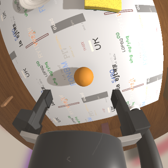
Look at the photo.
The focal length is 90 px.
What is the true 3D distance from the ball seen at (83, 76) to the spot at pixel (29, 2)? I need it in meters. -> 0.351
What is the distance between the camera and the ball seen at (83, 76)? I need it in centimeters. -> 26.5
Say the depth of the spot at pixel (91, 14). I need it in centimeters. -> 22.4
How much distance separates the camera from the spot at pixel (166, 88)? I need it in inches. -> 45.7
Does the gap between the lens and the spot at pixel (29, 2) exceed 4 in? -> Yes.
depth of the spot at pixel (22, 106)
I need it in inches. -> 60.0
